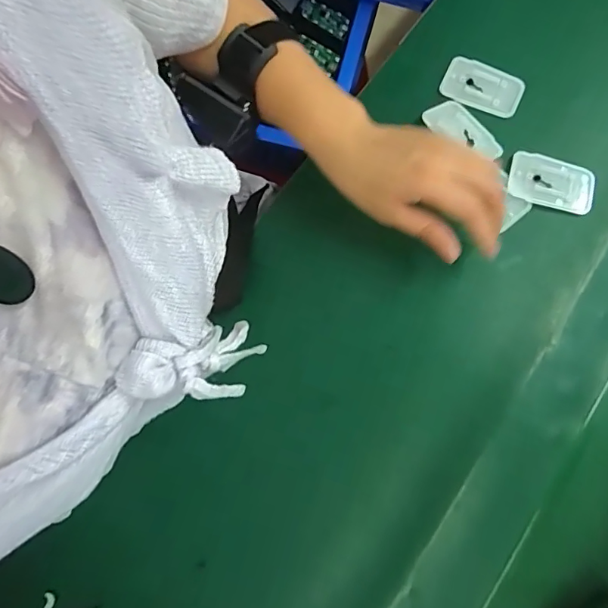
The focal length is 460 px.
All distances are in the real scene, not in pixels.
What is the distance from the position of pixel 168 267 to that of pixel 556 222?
0.988ft

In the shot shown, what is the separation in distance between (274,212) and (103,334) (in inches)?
7.84

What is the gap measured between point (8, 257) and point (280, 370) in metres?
0.23

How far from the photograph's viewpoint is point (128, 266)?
20.7 cm

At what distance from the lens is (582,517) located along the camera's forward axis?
326 millimetres

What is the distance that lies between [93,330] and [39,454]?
5.3 centimetres

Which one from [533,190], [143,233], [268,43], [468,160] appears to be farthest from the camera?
[533,190]

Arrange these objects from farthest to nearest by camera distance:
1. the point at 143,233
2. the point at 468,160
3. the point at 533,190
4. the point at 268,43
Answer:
the point at 533,190, the point at 268,43, the point at 468,160, the point at 143,233

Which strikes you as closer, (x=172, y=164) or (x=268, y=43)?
(x=172, y=164)

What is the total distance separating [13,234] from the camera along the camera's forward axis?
18.4 cm

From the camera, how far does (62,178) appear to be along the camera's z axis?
0.623 feet

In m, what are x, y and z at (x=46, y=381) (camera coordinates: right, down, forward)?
(-0.104, 0.029, 0.209)

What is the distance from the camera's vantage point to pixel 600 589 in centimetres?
31.7

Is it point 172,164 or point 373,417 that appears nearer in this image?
point 172,164

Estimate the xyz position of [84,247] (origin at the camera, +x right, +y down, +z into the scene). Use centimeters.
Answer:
(-9.0, -2.5, 20.3)

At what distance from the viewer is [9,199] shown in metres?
0.18

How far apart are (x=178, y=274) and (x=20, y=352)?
0.07 metres

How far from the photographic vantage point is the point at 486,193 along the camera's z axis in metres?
0.28

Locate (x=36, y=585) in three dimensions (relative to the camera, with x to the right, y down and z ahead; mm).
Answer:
(-179, 189, 370)

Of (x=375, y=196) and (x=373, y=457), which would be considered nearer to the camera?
(x=375, y=196)

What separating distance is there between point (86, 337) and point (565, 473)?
0.33 meters

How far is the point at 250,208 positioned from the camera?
1.419ft

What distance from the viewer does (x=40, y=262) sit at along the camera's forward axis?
187mm
